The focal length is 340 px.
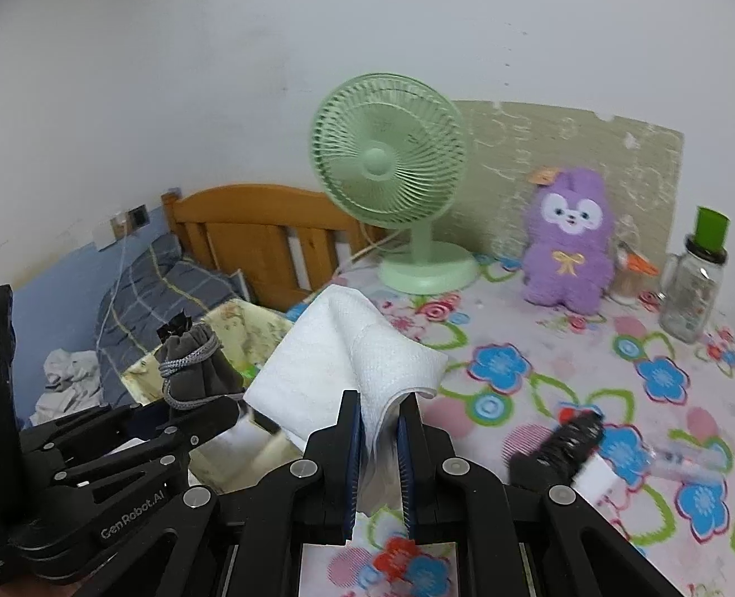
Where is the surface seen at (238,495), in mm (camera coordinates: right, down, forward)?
(-32, 48, 70)

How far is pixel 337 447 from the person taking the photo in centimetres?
8.7

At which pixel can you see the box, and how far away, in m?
(246, 328), 0.371 m

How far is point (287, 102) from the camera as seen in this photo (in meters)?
0.693

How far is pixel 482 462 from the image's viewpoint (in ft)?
0.870

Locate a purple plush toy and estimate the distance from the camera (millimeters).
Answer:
(570,244), 411 millimeters

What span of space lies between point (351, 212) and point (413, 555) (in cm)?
42.7

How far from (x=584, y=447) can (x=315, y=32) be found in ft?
2.686

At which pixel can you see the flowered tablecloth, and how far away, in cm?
(547, 378), 33.8 cm

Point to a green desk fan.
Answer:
(391, 172)

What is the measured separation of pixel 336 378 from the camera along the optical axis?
135 mm

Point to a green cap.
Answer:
(711, 230)

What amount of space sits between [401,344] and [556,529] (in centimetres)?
8.6

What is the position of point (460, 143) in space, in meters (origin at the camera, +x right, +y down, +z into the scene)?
(0.109, -0.186, 0.370)

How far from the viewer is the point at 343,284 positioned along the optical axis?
1.906 feet

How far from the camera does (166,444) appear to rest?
12.3cm

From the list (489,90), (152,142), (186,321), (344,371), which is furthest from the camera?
(152,142)

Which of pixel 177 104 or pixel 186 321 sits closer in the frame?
pixel 186 321

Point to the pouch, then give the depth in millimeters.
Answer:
(196, 372), 168 millimeters

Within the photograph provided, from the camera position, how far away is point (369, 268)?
0.621m

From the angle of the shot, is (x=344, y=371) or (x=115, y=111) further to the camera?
(x=115, y=111)

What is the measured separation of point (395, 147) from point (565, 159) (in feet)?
0.979

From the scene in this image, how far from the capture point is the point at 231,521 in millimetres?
61
